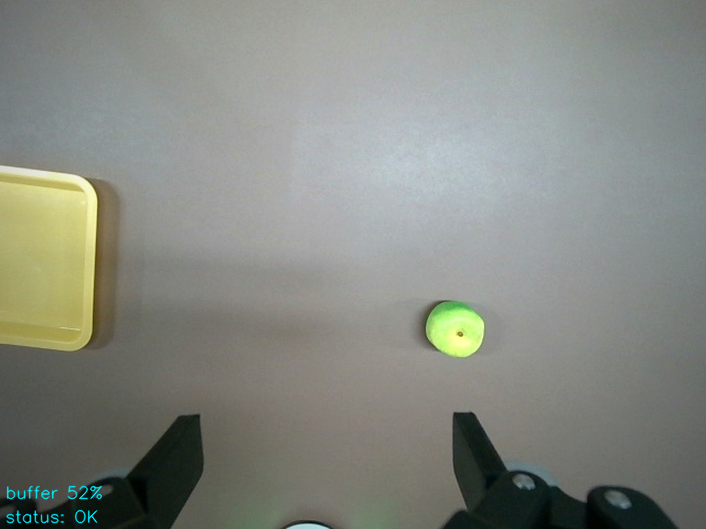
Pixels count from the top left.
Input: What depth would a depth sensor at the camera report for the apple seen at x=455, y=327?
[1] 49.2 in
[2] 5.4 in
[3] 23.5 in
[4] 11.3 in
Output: [3] 23.5 in
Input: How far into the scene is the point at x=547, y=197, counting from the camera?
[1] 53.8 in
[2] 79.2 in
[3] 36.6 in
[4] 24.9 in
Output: [4] 24.9 in
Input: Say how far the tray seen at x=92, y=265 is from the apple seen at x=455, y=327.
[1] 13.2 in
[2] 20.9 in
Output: [2] 20.9 in
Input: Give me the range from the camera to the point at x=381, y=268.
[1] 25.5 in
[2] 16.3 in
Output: [1] 25.5 in
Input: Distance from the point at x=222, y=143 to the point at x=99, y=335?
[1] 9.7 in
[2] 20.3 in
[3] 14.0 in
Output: [3] 14.0 in
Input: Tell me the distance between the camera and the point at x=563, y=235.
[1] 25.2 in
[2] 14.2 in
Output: [1] 25.2 in
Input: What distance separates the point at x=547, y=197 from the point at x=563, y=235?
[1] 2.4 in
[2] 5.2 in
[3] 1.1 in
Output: [1] 2.4 in
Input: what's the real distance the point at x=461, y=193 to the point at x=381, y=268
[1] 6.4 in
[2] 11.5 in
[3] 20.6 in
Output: [1] 6.4 in
